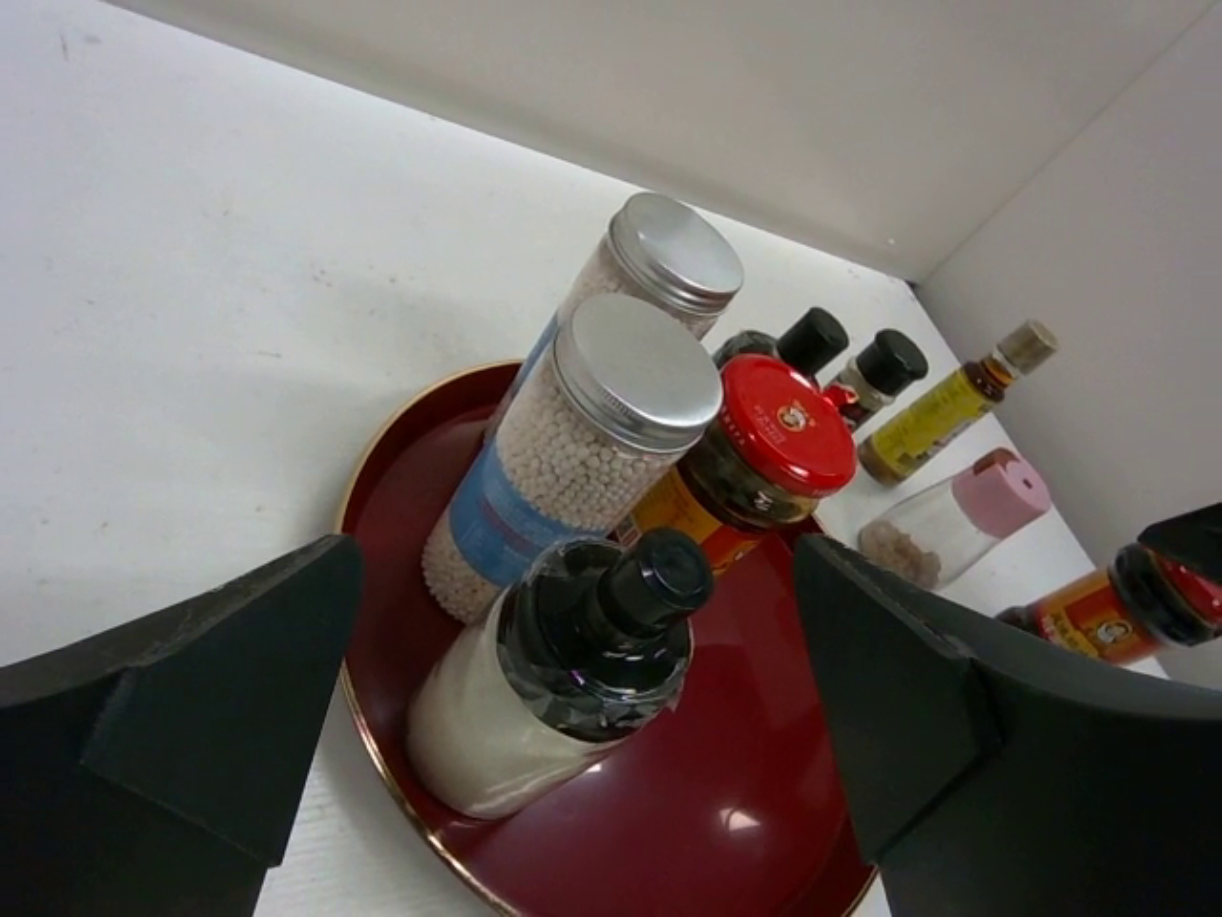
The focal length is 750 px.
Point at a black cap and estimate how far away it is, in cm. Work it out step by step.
Position in the image: (816, 339)
Edge pixels: (794, 324), (831, 360)
Size in the image = √((831 − 794)² + (360 − 324)²) = 52 px
Physical size ≈ 2.4 cm
Depth = focal length × physical size / size in the image = 750 × 2.4 / 52 = 34.6 cm
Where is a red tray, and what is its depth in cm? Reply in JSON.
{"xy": [715, 812], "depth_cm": 32.7}
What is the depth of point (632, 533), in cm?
32.5
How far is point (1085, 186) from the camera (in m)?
0.766
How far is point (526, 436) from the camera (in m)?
0.249
